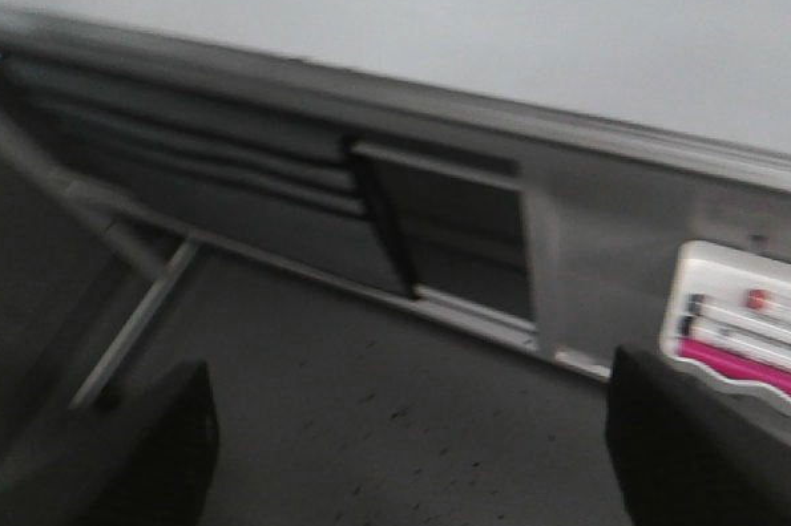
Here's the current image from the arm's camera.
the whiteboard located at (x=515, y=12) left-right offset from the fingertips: 0.053 metres right.
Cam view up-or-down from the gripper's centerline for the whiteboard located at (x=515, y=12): Up.
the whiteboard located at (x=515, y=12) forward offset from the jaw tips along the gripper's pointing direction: 0.240 metres.
